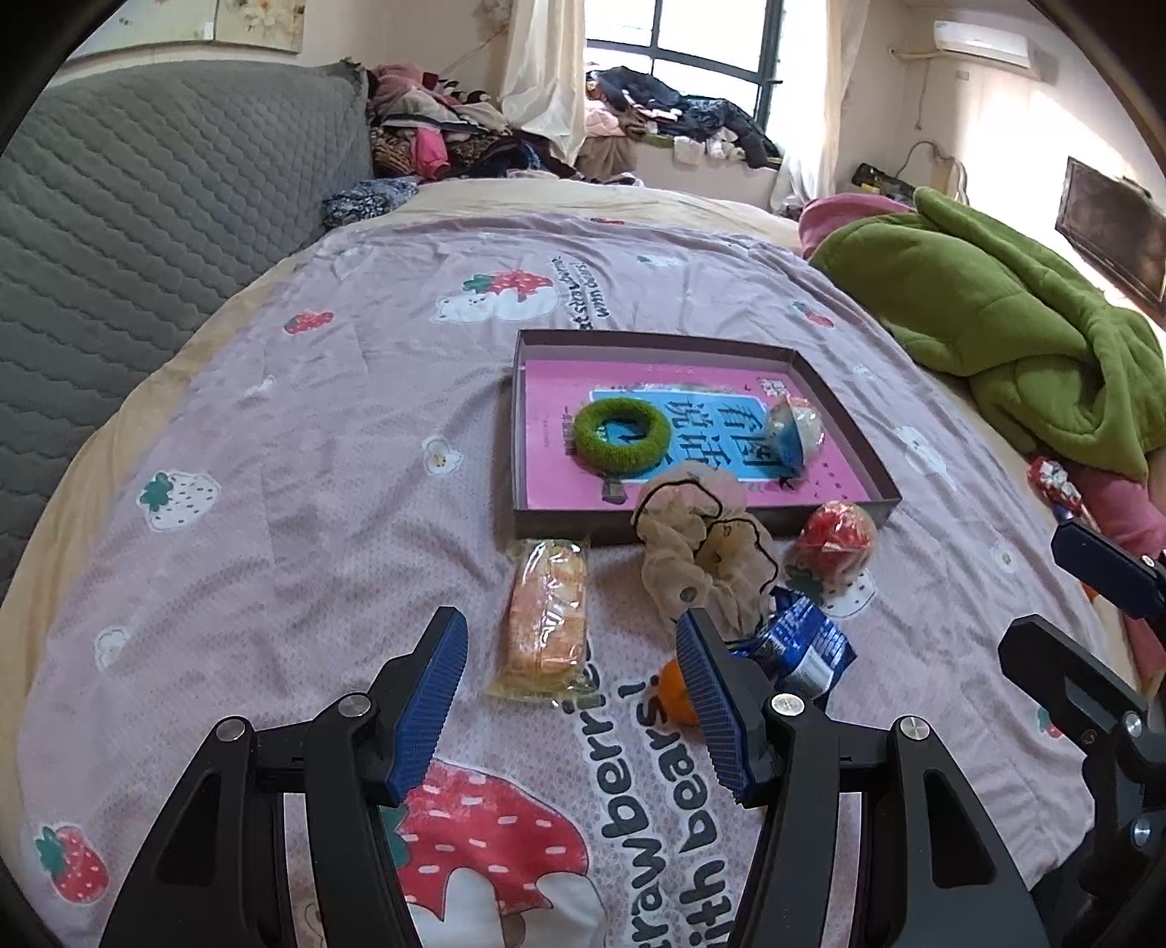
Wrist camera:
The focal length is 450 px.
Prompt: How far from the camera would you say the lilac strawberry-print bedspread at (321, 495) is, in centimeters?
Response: 27.8 cm.

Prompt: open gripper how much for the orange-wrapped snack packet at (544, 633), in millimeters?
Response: 40 mm.

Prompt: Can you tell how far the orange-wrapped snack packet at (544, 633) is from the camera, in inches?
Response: 8.5 in.

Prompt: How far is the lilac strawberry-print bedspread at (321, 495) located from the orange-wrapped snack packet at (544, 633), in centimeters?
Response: 18.6 cm.

